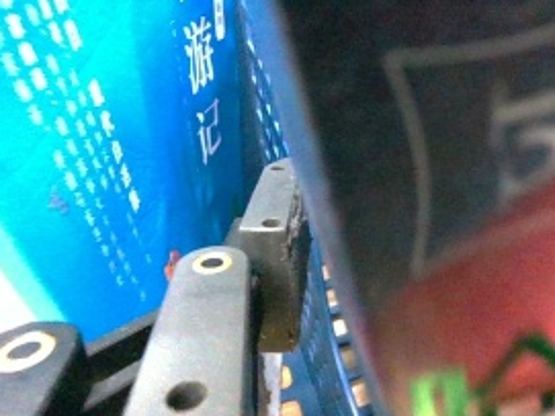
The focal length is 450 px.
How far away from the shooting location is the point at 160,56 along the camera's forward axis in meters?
0.139

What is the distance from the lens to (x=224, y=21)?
190mm

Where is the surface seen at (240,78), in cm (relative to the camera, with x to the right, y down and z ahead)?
(-1.7, -6.1, 21.5)

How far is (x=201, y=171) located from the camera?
0.608 feet

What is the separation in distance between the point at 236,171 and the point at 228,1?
0.260ft

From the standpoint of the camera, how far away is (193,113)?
6.78 inches

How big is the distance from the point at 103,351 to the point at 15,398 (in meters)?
0.017

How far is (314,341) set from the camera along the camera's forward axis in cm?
21.6

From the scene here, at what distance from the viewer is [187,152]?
0.542 ft

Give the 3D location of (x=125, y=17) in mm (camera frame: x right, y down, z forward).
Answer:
(-37, -47, 115)

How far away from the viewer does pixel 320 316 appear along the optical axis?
189 millimetres

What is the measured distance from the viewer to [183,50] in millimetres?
159

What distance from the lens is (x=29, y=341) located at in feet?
0.215

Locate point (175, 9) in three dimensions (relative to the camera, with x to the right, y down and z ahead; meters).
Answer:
(-0.032, -0.064, 0.148)

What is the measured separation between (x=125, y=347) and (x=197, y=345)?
2.0cm
